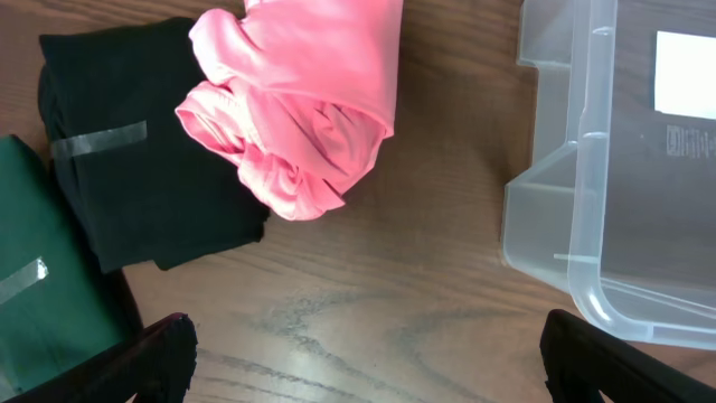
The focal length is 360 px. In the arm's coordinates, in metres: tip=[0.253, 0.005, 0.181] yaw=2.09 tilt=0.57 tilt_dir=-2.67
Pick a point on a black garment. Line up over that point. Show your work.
Black garment: pixel (168, 211)
Going straight down, the gripper lands at: (351, 273)
Gap right in the image ≈ -0.128 m
Gap up in the image ≈ 0.044 m
Image right, in the arm's axes = (cos(yaw), sin(yaw)) = (cos(2.09), sin(2.09)) = (-0.496, 0.868)
Image up, in the arm's axes = (-sin(yaw), cos(yaw)) = (-0.868, -0.496)
Move = gap right · image right + gap up · image up = -0.128 · (-0.496, 0.868) + 0.044 · (-0.868, -0.496) = (0.025, -0.133) m
New position = tip + move = (0.253, 0.005) + (0.025, -0.133) = (0.278, -0.128) m
Distance to move = √(0.025² + (-0.133)²) = 0.135 m
Already lined up (within 0.02 m)? 0.135 ≥ 0.02, so no
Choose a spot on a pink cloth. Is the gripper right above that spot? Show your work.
Pink cloth: pixel (289, 112)
Going straight down, the gripper lands at: (351, 273)
Gap right in the image ≈ -0.044 m
Gap up in the image ≈ 0.110 m
Image right, in the arm's axes = (cos(yaw), sin(yaw)) = (cos(2.09), sin(2.09)) = (-0.496, 0.868)
Image up, in the arm's axes = (-sin(yaw), cos(yaw)) = (-0.868, -0.496)
Move = gap right · image right + gap up · image up = -0.044 · (-0.496, 0.868) + 0.110 · (-0.868, -0.496) = (-0.074, -0.093) m
New position = tip + move = (0.253, 0.005) + (-0.074, -0.093) = (0.179, -0.088) m
Distance to move = √((-0.074)² + (-0.093)²) = 0.119 m
Lined up (within 0.02 m)? 0.119 ≥ 0.02, so no
